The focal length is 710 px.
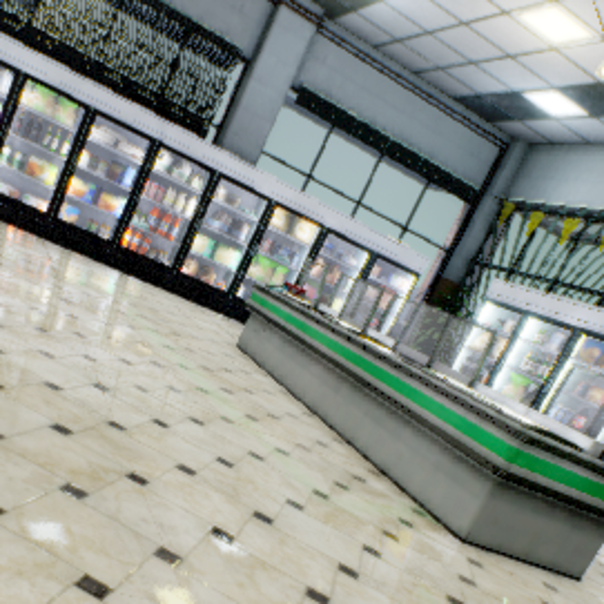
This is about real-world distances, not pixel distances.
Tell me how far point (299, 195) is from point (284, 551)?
9.41m

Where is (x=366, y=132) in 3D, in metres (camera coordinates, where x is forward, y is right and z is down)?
(13.24, 1.01, -2.80)

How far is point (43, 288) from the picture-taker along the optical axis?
6.33 metres

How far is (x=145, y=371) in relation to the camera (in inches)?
196

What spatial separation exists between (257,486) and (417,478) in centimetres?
179

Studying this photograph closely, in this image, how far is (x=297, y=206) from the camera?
11.9 meters

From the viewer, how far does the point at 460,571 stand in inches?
148

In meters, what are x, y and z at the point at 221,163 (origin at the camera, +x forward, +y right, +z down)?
(11.28, -1.30, -2.01)

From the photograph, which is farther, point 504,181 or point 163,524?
point 504,181

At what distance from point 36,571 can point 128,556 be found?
39 cm

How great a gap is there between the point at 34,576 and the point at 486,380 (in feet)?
31.8

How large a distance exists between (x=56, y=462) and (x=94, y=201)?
911 cm

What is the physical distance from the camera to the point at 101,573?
6.45ft

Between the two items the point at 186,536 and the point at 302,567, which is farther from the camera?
the point at 302,567

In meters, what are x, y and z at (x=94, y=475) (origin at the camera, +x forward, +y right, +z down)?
(2.67, -0.82, 0.69)

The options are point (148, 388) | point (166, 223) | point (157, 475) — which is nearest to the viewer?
point (157, 475)

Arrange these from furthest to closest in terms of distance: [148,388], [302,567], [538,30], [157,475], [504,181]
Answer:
[504,181], [538,30], [148,388], [157,475], [302,567]

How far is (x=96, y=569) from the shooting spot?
198cm

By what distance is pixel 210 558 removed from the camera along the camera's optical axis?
2433 mm

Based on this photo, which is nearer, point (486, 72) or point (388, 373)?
point (388, 373)

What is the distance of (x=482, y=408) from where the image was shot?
4.64m

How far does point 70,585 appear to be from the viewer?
1826 millimetres

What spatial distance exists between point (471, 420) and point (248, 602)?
9.02 ft
